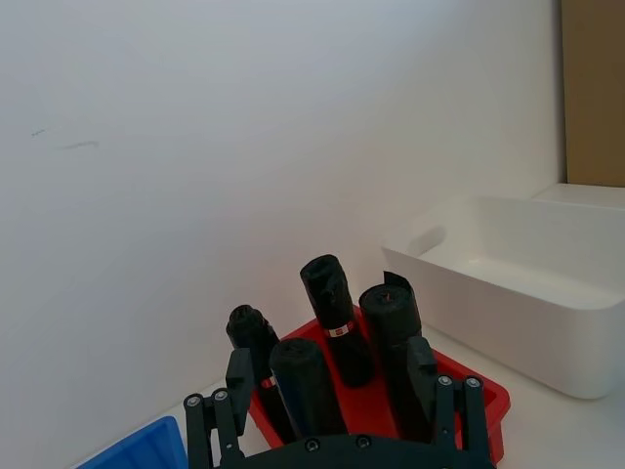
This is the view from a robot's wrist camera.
What's the camera's distance to point 476,258? Measure in cm.
62.0
What depth does the camera see point 531,306 at? Measure in cm.
34.6
Any idea how far point 381,255 is from point 408,175? Measure in cm.
14.0
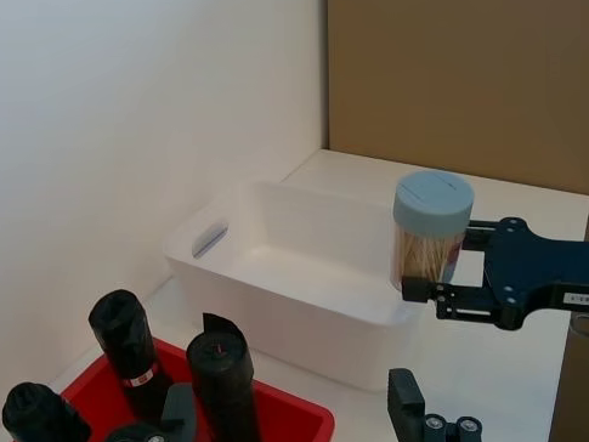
What's the camera's distance to point 508,391? Measure in cm.
50.3
What depth does the camera see point 22,165 at? Measure in cm.
44.7
Any idea how far point 463,304 is from point 22,165? Measure in cm.
40.8
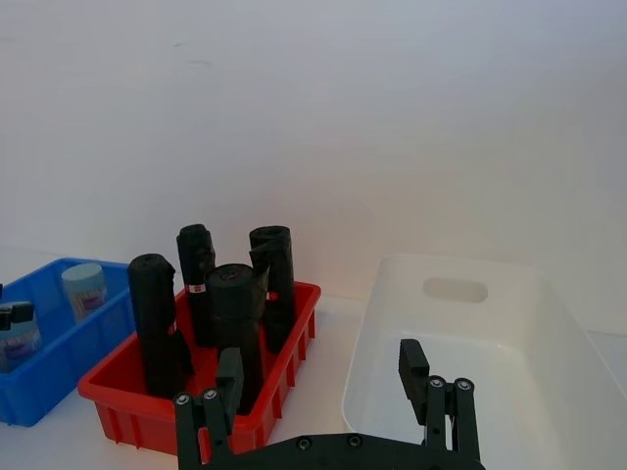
What's the camera's distance to point 554,18? Measure in cm.
41.4
What depth does the camera see point 213,259 at? Measure in cm.
47.3
Any idea how far point 554,18 is from point 511,130? Measure in cm.
12.2
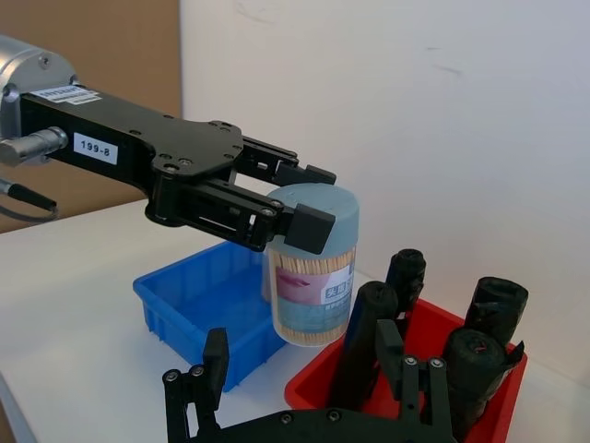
What's the camera's distance to point 378,413? Measure in cm.
40.6
What depth does the camera see point 488,113 at? Measure in cm.
45.4
Any idea how far point 556,173 is from point 488,113? Measure in cm.
10.7
